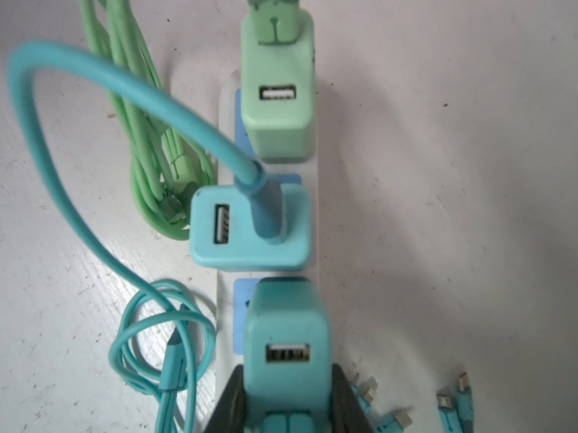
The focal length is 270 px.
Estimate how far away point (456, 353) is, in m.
0.157
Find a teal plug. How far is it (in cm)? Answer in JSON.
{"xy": [287, 353], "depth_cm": 7.8}
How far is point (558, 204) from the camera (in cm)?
16.1
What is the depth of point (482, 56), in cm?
16.8
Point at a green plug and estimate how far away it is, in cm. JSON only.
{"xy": [277, 80], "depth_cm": 9.1}
